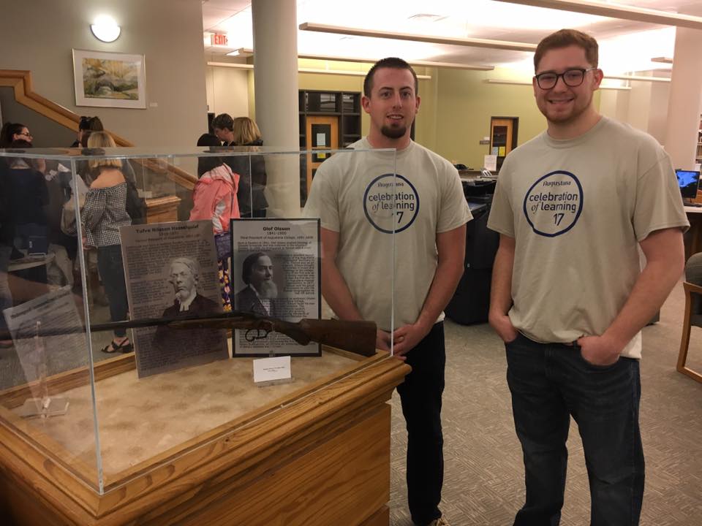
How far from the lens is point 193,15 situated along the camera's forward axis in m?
6.73

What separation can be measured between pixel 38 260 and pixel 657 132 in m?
14.9

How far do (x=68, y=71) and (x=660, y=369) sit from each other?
634cm

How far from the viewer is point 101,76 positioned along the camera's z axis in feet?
20.4

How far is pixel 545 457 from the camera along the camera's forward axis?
65.1 inches

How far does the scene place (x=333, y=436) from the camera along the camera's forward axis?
110 cm

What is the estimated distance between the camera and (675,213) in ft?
4.36

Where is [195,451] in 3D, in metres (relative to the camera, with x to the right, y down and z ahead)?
(-0.25, 0.30, 0.88)

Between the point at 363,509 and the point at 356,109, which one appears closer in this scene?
the point at 363,509

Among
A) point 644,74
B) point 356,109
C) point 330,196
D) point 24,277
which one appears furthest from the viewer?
point 644,74

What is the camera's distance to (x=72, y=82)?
6117 millimetres

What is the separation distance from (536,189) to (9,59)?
20.2 ft

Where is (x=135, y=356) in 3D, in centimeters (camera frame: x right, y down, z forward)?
(-43, 19, 109)

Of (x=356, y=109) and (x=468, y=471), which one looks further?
(x=356, y=109)

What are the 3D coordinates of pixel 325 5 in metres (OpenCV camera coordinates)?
(-0.34, -3.47, 7.43)

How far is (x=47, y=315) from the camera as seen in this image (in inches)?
37.2

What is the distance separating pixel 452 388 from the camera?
311cm

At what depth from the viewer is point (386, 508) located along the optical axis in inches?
51.8

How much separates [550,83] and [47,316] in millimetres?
1257

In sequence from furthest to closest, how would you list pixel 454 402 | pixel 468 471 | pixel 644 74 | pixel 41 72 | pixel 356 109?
pixel 644 74
pixel 356 109
pixel 41 72
pixel 454 402
pixel 468 471

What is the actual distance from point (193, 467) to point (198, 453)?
0.03m

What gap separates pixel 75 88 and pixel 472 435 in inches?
227

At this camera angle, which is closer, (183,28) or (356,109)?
(183,28)
